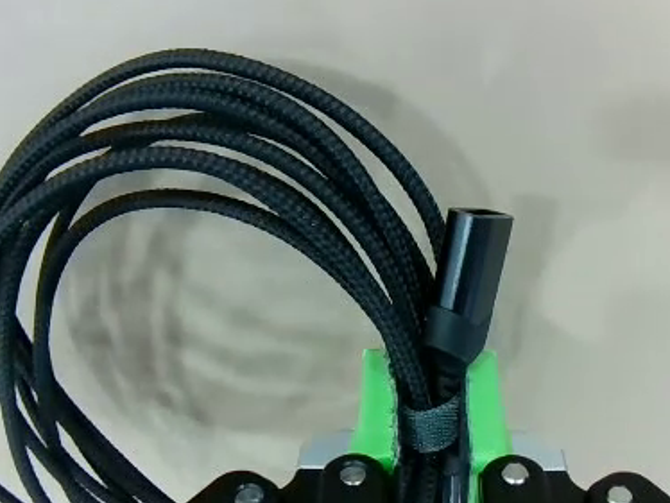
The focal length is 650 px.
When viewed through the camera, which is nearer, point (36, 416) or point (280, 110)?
point (280, 110)

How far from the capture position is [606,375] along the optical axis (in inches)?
6.87

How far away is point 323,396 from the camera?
189 millimetres

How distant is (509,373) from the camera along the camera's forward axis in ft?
0.586

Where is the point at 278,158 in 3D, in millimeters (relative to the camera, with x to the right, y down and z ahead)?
(-12, -20, 136)

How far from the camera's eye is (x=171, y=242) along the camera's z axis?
0.180m

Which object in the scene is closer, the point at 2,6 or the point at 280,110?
the point at 280,110

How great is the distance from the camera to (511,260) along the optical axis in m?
0.168

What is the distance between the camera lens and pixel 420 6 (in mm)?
152

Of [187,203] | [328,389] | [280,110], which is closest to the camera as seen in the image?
[280,110]

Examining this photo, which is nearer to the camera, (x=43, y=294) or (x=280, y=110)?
(x=280, y=110)

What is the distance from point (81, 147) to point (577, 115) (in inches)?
4.79

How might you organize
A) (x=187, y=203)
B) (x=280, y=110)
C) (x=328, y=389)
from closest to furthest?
1. (x=280, y=110)
2. (x=187, y=203)
3. (x=328, y=389)

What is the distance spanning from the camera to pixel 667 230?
15.9 cm

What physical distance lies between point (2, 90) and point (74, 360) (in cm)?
8.8

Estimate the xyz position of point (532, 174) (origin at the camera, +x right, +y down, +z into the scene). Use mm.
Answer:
(51, -20, 161)

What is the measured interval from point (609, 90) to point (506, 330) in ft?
0.235

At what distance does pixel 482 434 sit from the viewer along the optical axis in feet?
0.386

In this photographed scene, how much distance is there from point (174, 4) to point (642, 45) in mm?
122

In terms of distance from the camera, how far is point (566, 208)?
6.37 inches

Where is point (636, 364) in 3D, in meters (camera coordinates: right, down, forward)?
(0.088, 0.033, 0.172)

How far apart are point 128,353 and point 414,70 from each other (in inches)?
4.73

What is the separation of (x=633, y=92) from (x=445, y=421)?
9.6 centimetres
